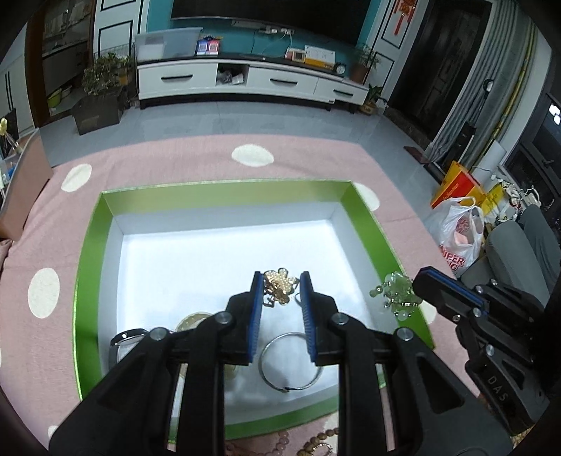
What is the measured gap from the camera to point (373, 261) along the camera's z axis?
0.701 ft

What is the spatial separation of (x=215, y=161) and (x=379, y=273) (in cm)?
28.5

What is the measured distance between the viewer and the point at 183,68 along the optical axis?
43.99 inches

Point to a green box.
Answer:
[364,210]

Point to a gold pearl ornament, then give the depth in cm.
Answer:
[278, 286], 13.6 cm

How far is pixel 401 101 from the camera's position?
219.1 cm

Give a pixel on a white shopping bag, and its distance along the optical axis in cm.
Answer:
[459, 235], 71.4 cm

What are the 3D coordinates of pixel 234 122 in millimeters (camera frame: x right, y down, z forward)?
(-308, -671, 1317)

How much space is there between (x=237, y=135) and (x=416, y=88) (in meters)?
2.963

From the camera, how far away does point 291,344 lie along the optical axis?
183mm

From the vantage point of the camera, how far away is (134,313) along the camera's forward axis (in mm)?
162

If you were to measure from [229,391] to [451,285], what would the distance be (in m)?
0.191

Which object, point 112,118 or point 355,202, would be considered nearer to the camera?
point 355,202

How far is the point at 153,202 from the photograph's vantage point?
186mm

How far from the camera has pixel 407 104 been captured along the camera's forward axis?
2.213 m

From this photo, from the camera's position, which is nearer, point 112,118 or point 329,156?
point 329,156

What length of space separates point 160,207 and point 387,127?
253.5 cm

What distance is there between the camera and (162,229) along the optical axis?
0.720 feet

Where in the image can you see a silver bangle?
[287,371]

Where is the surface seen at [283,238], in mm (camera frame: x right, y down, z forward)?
(3, 19, 260)

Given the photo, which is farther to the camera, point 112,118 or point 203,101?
point 203,101
